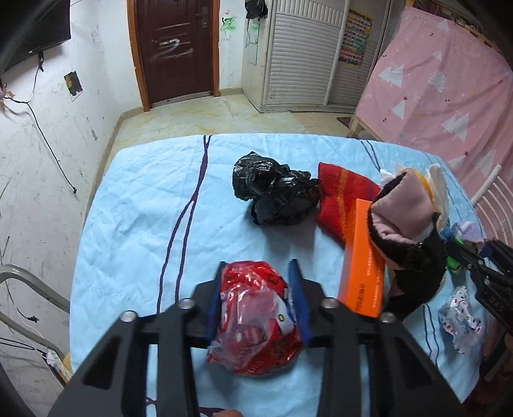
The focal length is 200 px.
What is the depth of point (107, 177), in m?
0.164
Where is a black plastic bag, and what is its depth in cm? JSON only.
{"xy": [284, 194], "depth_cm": 12.0}
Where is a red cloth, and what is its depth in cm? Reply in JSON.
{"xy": [342, 186], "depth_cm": 14.6}
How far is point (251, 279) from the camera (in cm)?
9.7
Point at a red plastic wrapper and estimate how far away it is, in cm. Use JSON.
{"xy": [257, 341], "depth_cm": 7.6}
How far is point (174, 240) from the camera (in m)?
0.136
